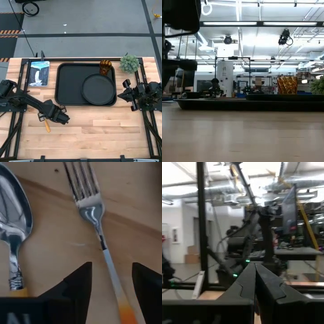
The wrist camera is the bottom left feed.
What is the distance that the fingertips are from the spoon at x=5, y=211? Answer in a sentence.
The spoon at x=5, y=211 lies roughly 9.3 centimetres from the fingertips.
